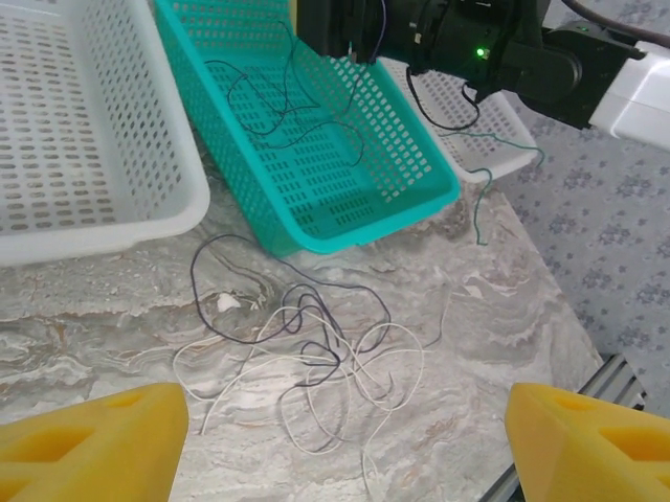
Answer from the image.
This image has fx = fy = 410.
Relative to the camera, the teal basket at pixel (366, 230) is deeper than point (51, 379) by 8.5 centimetres.
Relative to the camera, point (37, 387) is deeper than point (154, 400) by 20.7 centimetres.
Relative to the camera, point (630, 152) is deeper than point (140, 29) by 31.6 centimetres.
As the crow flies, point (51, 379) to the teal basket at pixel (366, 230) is 27.2 centimetres.
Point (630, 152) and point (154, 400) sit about 79.7 centimetres from each other.
